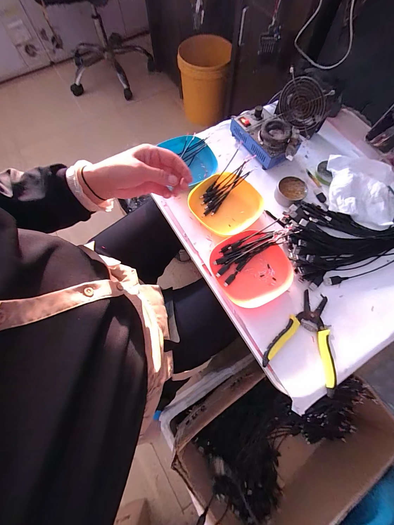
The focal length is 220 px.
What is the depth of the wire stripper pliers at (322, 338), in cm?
39.5
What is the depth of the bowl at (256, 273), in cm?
43.0
